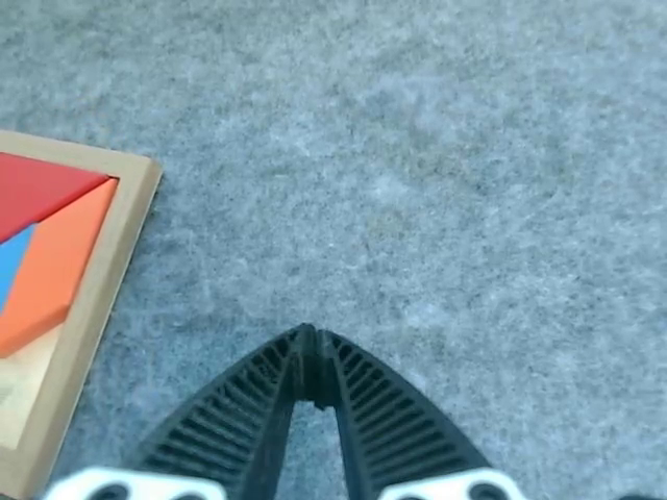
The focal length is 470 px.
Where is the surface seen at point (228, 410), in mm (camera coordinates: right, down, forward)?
(-24, 32, 95)

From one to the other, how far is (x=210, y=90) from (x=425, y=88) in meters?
0.083

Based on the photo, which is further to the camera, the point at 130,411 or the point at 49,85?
the point at 49,85

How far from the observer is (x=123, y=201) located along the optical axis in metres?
0.167

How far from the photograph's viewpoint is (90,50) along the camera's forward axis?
0.663ft

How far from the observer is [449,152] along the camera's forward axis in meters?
0.158

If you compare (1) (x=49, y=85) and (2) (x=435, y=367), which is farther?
(1) (x=49, y=85)

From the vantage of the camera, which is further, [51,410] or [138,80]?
[138,80]

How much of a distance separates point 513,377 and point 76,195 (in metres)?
0.160

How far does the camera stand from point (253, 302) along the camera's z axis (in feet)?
0.511

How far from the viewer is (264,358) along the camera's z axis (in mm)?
112

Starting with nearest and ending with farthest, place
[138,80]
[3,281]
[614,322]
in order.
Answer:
1. [614,322]
2. [3,281]
3. [138,80]

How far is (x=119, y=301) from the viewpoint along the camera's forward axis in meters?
0.166

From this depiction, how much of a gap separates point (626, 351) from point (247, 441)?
0.107 metres

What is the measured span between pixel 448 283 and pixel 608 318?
0.149 feet

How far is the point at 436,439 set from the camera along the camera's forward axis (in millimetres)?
88

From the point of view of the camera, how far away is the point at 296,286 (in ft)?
0.508

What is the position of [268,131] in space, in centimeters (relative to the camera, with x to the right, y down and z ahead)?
(-2.8, -4.4, 17.4)

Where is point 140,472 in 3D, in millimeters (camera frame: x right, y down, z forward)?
(-34, 37, 79)

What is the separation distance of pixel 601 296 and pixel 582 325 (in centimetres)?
1.0

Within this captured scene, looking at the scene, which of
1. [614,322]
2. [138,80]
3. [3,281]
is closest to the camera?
[614,322]

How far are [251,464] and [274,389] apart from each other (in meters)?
0.021

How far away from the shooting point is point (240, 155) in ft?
0.567
